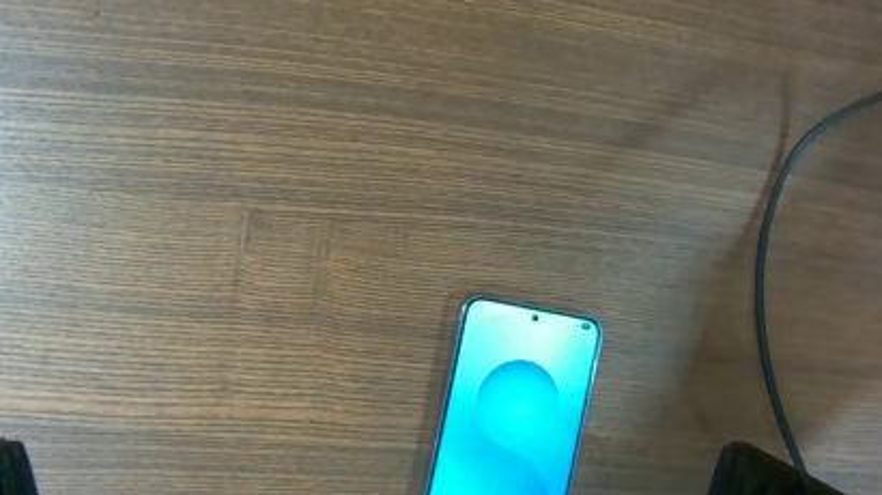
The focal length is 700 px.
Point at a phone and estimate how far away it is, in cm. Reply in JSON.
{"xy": [523, 366], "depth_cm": 32.8}
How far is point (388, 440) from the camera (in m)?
0.325
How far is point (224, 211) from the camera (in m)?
0.310
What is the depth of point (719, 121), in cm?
35.5
